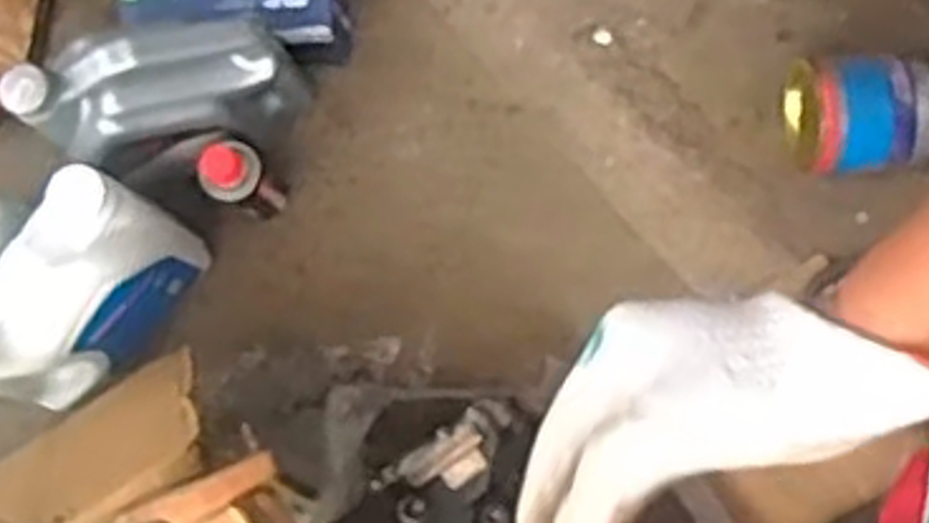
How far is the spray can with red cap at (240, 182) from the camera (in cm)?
141.0
